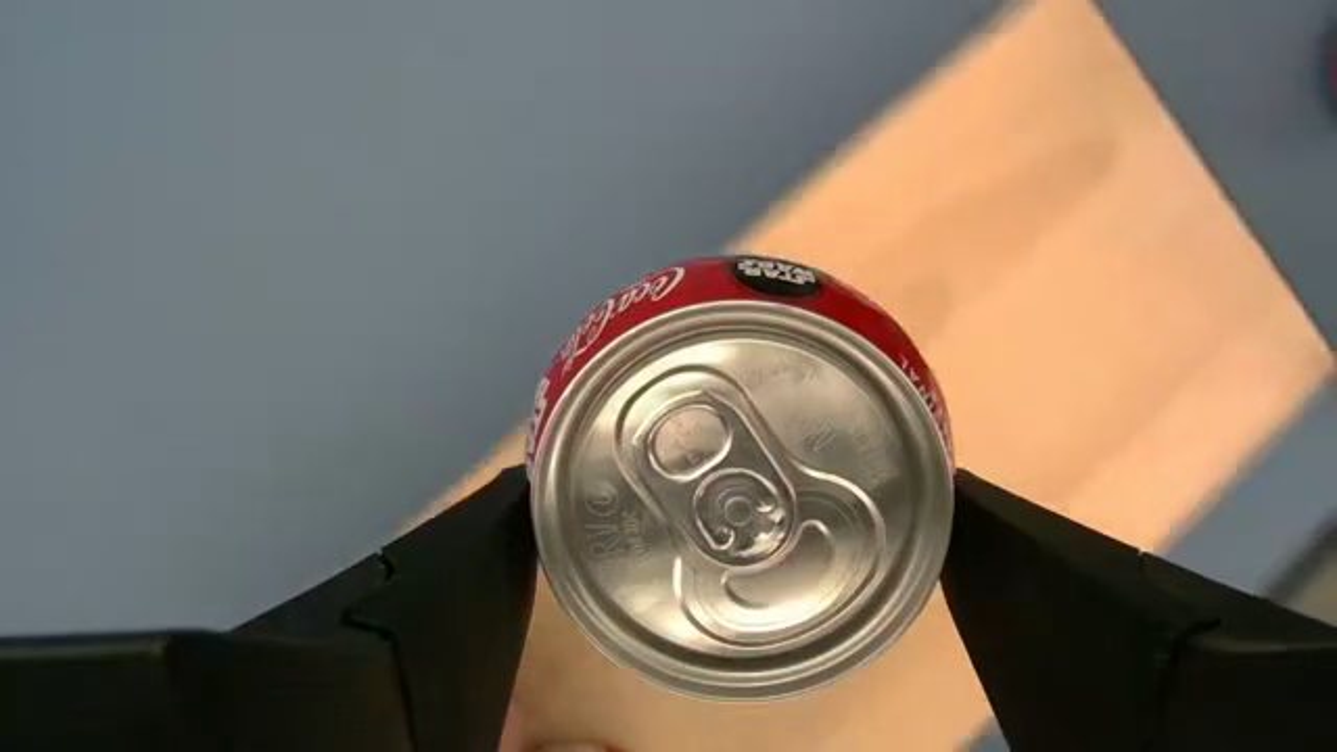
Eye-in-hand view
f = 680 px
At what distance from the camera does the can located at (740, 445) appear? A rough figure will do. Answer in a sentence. In camera coordinates, the can located at (740, 445) has a depth of 9 cm.
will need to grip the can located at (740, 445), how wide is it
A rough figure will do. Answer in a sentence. A gripper closing on the can located at (740, 445) needs an opening of about 6 cm.
